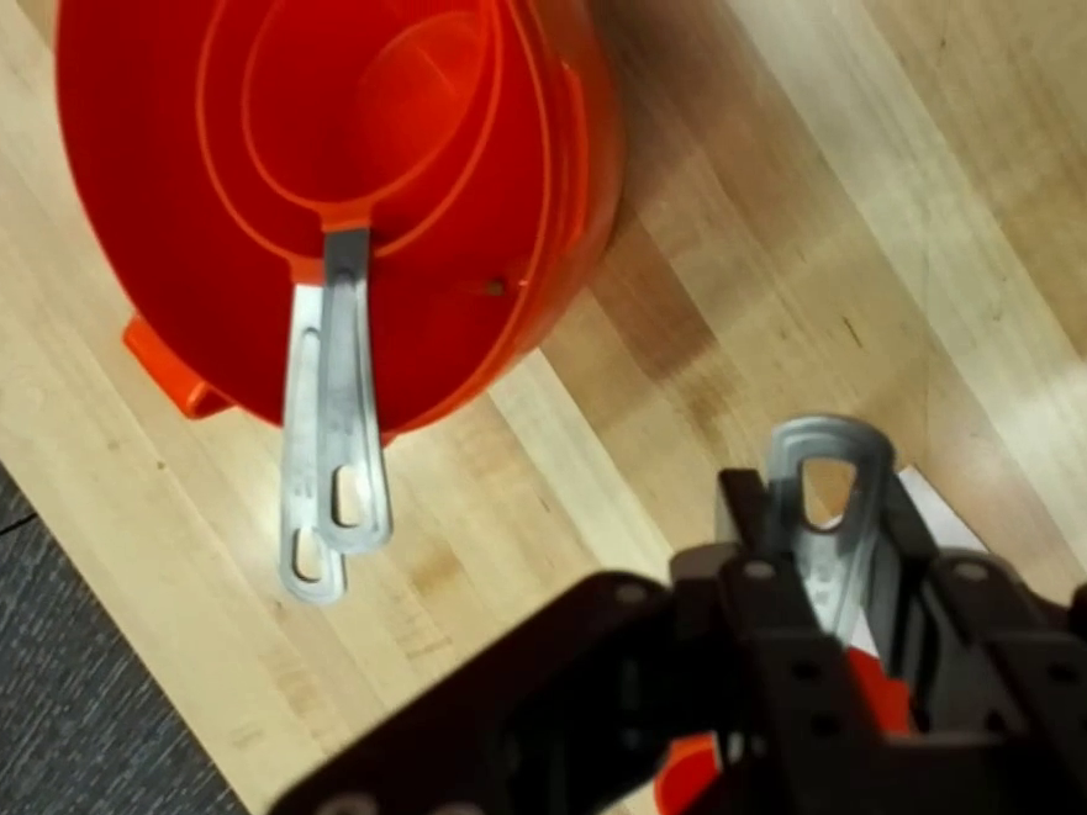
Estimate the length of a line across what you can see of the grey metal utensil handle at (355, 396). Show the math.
Actual size ≈ 7.4 cm
Edge pixels: (355, 229), (355, 552)
Size in the image = 552 - 229 = 323 px
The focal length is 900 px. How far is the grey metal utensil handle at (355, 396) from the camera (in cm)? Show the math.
Depth = focal length · actual size / size in the image = 900 · 7.4 / 323 = 20.6 cm
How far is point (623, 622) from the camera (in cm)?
11.3
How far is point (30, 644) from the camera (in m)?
2.453
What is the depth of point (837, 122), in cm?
23.1
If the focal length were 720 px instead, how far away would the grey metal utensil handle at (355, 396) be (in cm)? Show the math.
Depth = focal length · actual size / size in the image = 720 · 7.4 / 323 = 16.5 cm
